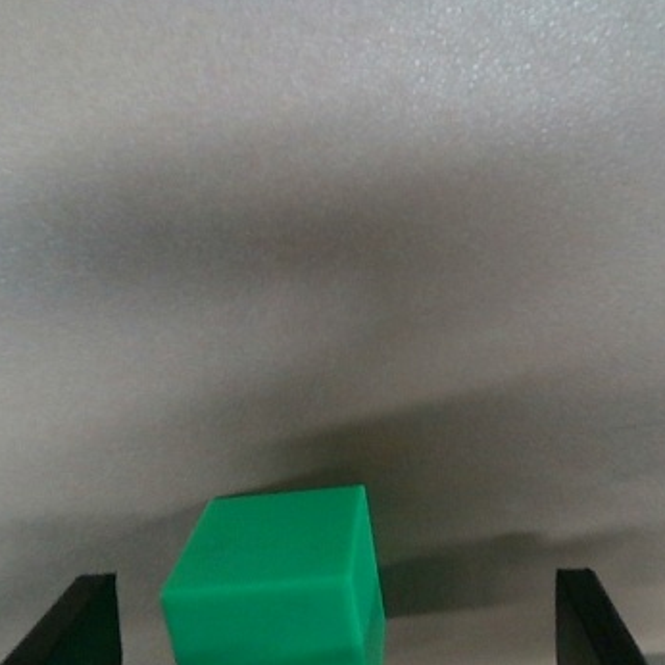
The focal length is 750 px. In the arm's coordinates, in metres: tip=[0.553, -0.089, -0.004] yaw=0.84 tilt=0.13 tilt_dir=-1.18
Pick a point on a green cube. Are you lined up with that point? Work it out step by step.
Green cube: at (277, 639)
Going straight down, the gripper lands at: (338, 585)
Error right in the image ≈ -0.008 m
Error up in the image ≈ 0.008 m (as if seen from straight overhead; perspective puts the point's pixel below the landing spot)
Image right, in the arm's axes = (cos(yaw), sin(yaw)) = (cos(0.84), sin(0.84)) = (0.667, 0.745)
Image up, in the arm's axes = (-sin(yaw), cos(yaw)) = (-0.745, 0.667)
Move = error right × image right + error up × image up = -0.008 × (0.667, 0.745) + 0.008 × (-0.745, 0.667) = (-0.011, -0.001) m
New position = tip + move = (0.553, -0.089) + (-0.011, -0.001) = (0.542, -0.090) m
Length of the move = √((-0.011)² + (-0.001)²) = 0.011 m
Lined up (within 0.02 m)? 0.011 < 0.02, so yes
